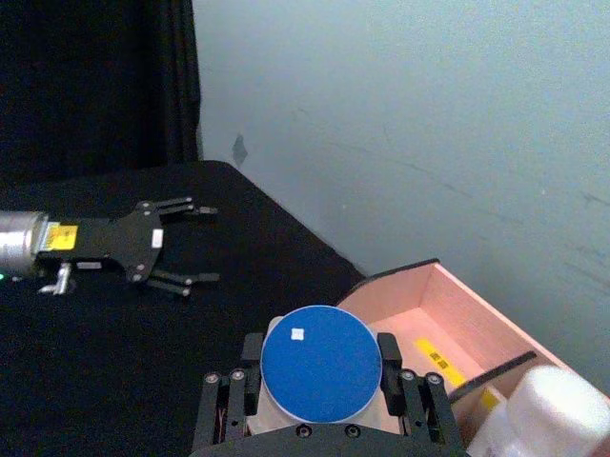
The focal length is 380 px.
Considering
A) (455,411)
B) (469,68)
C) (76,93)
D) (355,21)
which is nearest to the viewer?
(455,411)

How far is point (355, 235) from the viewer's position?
21.54 inches

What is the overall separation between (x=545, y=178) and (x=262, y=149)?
1.644 ft

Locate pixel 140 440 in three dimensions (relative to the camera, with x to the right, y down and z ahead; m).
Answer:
(-0.140, 0.183, 0.320)

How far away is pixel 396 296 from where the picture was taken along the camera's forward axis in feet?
1.130

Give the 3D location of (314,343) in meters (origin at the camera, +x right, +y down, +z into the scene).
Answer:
(0.004, 0.046, 0.149)

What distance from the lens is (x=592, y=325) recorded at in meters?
0.313

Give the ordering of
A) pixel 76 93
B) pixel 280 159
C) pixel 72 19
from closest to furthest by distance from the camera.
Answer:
1. pixel 280 159
2. pixel 72 19
3. pixel 76 93

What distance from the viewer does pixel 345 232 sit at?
0.565 m

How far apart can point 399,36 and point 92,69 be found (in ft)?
2.214

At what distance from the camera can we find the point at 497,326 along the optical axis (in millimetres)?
293

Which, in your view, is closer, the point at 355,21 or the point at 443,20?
the point at 443,20

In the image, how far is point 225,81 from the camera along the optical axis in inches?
30.57

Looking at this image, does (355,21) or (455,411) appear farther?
(355,21)

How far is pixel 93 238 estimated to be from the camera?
32.6cm

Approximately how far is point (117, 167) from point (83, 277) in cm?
49.2

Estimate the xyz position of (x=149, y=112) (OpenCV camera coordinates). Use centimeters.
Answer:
(-36.4, -27.5, 88.3)

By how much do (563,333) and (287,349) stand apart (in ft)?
1.009

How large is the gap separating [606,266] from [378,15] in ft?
1.103

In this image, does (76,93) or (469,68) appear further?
(76,93)

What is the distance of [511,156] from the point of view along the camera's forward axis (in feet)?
1.104

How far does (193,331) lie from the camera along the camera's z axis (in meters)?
0.428

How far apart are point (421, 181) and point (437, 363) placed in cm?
20.2
